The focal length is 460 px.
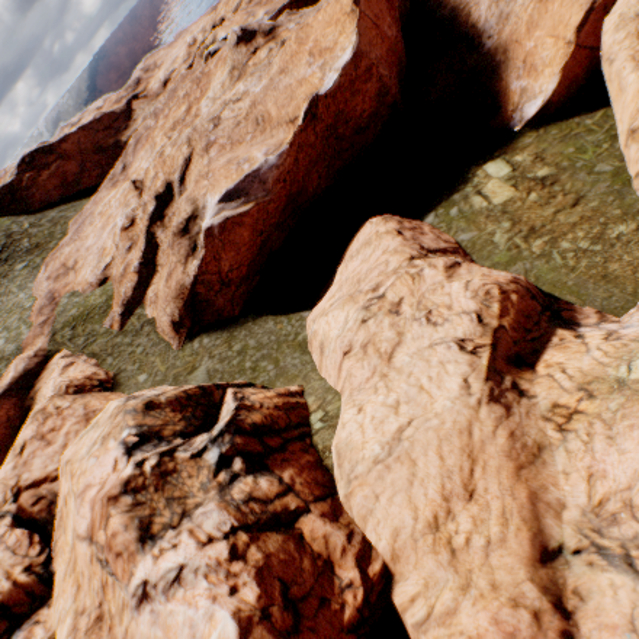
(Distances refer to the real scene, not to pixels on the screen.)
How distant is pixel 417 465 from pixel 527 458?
142 inches

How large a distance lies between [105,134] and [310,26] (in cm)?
4268

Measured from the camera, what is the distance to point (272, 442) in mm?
18592

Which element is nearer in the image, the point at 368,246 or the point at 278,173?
the point at 368,246

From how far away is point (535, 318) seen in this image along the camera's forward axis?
60.4ft

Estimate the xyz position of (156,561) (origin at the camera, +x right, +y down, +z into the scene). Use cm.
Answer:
(-552, 820, 1507)

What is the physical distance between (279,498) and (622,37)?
29.7 meters

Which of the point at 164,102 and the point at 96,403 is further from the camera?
the point at 164,102

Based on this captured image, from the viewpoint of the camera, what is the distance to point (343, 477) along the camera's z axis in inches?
670

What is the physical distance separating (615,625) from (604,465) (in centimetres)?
429

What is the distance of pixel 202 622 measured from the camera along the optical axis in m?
12.8

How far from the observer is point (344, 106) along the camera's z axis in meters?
33.2

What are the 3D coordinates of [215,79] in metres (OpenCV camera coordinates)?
(-11.21, -25.67, 52.75)

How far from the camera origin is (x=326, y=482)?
57.1 ft

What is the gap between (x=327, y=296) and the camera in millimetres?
27035

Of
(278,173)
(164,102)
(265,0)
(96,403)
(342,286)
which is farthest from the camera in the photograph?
(265,0)

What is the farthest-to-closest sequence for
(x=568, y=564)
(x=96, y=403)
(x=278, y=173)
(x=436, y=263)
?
(x=278, y=173) → (x=96, y=403) → (x=436, y=263) → (x=568, y=564)

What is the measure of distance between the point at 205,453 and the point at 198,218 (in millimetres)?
18517

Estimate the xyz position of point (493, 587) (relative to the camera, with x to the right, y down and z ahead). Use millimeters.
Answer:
(5051, 7824, 12861)

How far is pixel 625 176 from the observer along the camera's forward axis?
2499 centimetres

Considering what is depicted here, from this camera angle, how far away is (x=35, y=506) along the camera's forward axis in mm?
23176

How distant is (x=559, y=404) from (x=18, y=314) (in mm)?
45886

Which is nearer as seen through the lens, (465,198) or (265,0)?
(465,198)
